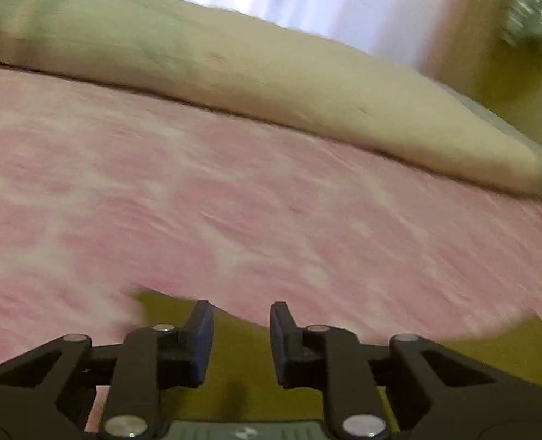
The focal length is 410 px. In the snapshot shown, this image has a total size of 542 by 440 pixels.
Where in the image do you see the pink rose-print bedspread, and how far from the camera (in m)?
[36, 202], 0.279 m

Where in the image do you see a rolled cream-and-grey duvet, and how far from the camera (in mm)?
[156, 44], 527 mm

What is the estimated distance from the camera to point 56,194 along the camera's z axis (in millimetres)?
298

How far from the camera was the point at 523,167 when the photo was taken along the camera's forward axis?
813mm

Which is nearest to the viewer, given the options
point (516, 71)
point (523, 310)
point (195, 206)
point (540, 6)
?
point (195, 206)

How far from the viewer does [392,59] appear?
71.84 inches

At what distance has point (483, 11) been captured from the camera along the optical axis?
1.701 meters

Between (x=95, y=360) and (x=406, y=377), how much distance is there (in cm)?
7.0

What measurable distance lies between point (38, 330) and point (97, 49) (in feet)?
1.442

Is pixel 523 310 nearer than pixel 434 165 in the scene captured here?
Yes

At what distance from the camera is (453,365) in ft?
0.265

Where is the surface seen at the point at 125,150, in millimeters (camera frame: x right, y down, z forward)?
(-150, -72, 400)

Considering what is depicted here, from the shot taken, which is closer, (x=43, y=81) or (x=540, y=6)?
(x=43, y=81)

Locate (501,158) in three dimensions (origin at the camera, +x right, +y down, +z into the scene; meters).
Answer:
(0.505, -0.131, 0.781)

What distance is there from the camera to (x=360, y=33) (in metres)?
1.729

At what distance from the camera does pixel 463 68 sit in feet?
6.189

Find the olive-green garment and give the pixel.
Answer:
(232, 387)

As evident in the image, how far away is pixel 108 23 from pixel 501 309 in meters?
0.636

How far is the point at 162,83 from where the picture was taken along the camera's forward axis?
1.772 ft
